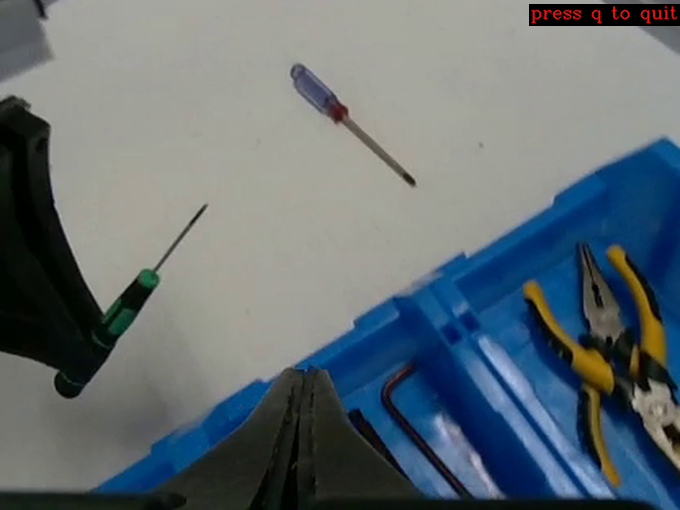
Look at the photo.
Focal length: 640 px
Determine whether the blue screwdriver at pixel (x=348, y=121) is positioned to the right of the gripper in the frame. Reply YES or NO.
YES
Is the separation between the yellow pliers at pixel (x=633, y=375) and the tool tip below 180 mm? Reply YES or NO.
NO
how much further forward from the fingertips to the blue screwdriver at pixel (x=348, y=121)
392 mm
